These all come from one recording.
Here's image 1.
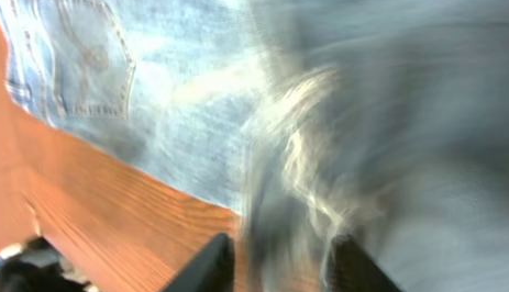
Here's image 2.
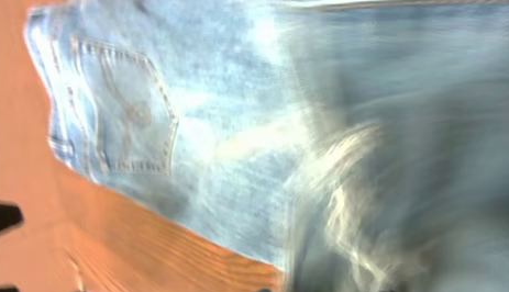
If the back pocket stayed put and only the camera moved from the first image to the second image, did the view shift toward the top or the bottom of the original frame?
the top
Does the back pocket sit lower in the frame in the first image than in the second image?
no
